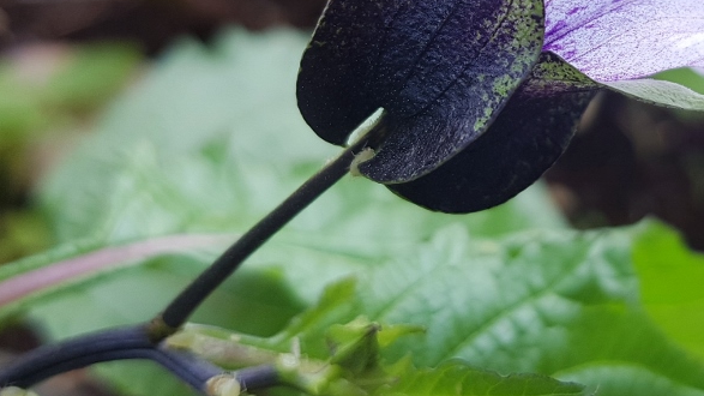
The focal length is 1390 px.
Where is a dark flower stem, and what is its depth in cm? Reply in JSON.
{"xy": [250, 245], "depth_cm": 10.3}
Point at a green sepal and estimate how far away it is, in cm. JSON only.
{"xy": [434, 28], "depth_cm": 10.0}
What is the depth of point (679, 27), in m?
0.101
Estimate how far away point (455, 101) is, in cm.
10.0
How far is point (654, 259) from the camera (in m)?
0.151
